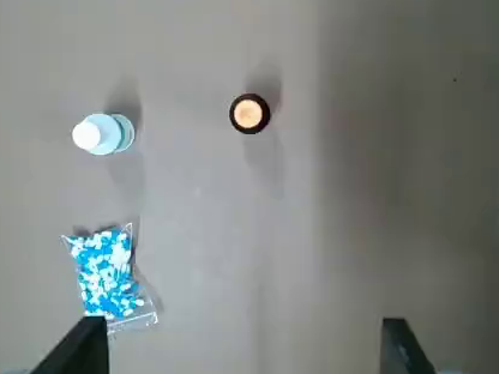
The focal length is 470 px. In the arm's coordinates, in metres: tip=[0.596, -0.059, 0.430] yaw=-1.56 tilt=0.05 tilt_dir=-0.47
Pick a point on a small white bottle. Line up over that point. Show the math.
Small white bottle: pixel (103, 134)
Spot straight below the gripper: (264, 185)
Error right in the image ≈ -0.169 m
Error up in the image ≈ 0.065 m
Image right, in the arm's axes = (cos(yaw), sin(yaw)) = (cos(-1.56), sin(-1.56)) = (0.011, -1.000)
Image up, in the arm's axes = (-sin(yaw), cos(yaw)) = (1.000, 0.011)
Move = error right × image right + error up × image up = -0.169 × (0.011, -1.000) + 0.065 × (1.000, 0.011) = (0.063, 0.170) m
New position = tip + move = (0.596, -0.059) + (0.063, 0.170) = (0.659, 0.111) m
Distance to move = √(0.063² + 0.170²) = 0.181 m
Lined up already (within 0.02 m)? 0.181 ≥ 0.02, so no
